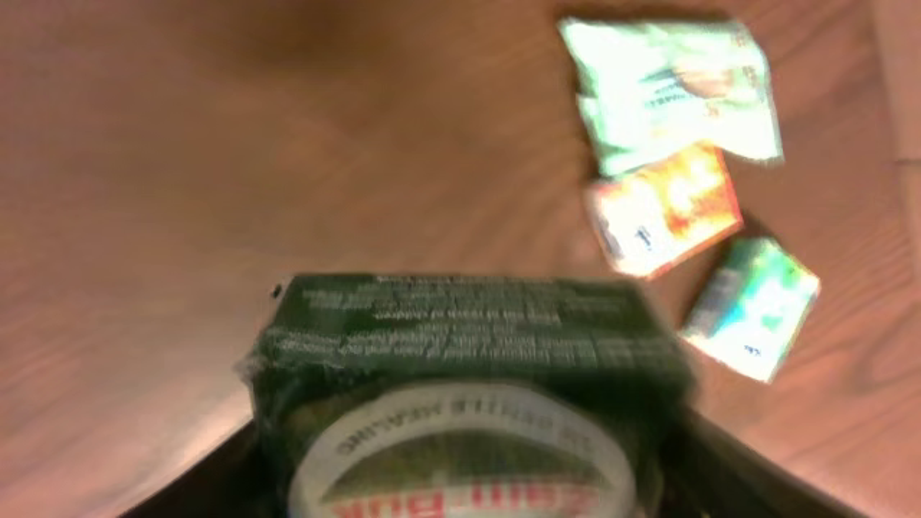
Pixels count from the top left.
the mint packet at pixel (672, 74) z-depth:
0.239 meters.
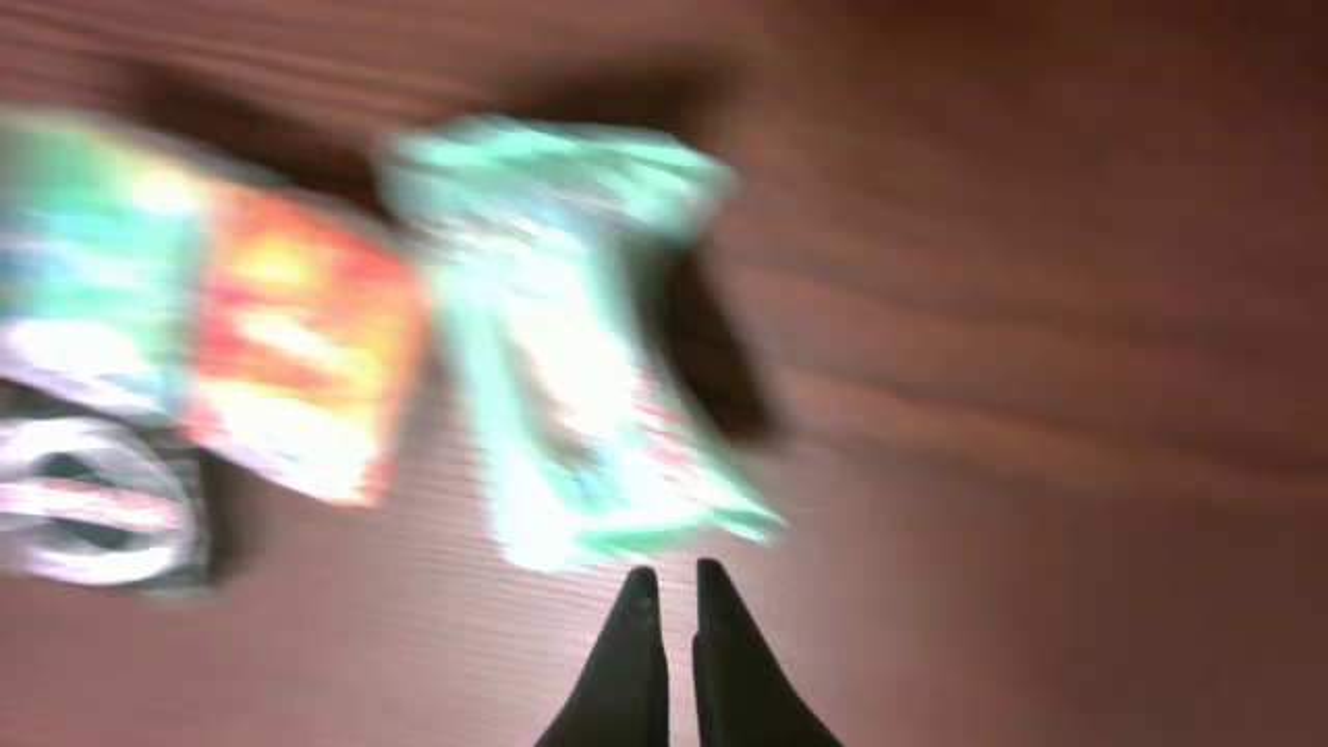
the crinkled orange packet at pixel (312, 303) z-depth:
0.166 meters.
